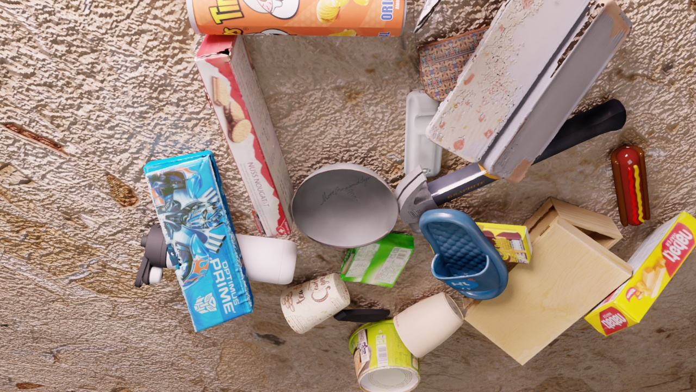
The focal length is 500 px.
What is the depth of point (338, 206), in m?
0.668
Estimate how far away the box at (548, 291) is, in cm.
79.5
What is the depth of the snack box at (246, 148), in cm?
61.6
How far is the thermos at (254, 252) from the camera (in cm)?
76.4
